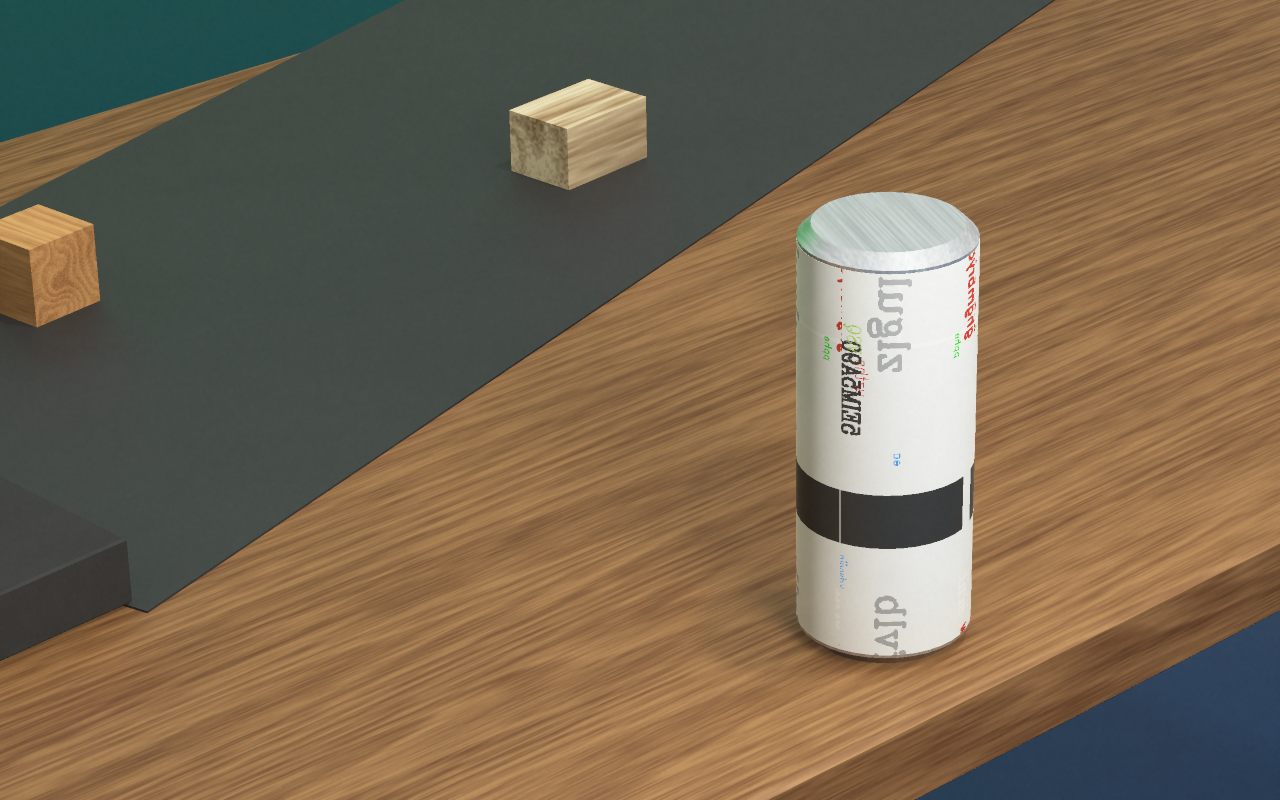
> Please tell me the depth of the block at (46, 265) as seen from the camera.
roughly 1.29 metres
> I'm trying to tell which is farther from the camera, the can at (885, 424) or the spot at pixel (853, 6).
the spot at pixel (853, 6)
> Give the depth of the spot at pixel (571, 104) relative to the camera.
roughly 1.42 metres
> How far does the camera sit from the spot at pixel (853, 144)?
roughly 1.44 metres
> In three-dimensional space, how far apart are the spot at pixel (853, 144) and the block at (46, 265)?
roughly 0.34 metres
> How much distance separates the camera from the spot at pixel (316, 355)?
roughly 1.27 metres
